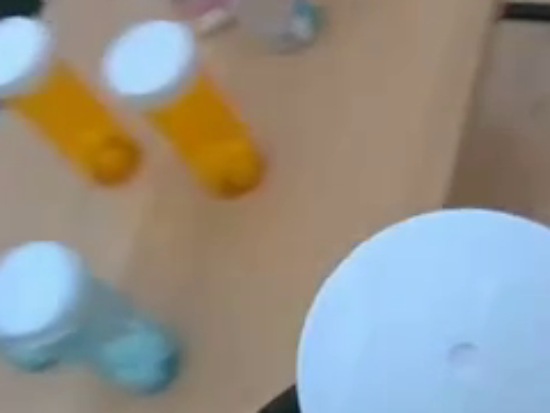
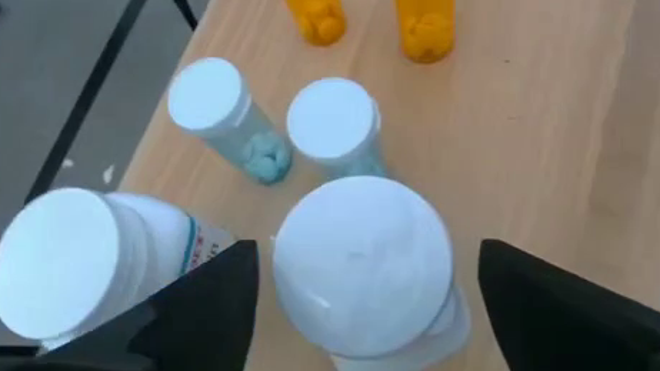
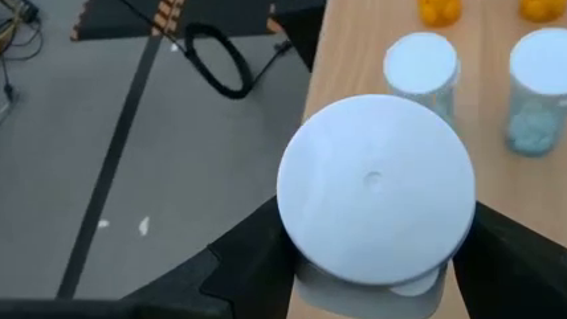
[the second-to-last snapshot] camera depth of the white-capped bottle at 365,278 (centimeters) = 9.1
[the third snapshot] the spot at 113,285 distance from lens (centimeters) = 143.6
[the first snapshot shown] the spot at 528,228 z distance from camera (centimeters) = 8.5
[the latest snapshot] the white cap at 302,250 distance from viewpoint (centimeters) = 8.0
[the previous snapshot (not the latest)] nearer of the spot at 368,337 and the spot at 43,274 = spot at 368,337
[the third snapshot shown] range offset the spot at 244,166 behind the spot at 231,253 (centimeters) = 133.1
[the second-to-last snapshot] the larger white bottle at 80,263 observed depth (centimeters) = 11.3
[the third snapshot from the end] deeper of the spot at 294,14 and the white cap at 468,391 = spot at 294,14
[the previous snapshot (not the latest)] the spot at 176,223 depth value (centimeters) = 13.7
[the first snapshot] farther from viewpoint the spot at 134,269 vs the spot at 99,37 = spot at 99,37
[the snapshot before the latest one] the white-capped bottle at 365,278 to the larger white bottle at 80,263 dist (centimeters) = 7.2
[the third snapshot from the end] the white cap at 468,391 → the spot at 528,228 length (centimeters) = 2.1
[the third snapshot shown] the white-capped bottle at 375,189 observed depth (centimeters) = 8.0
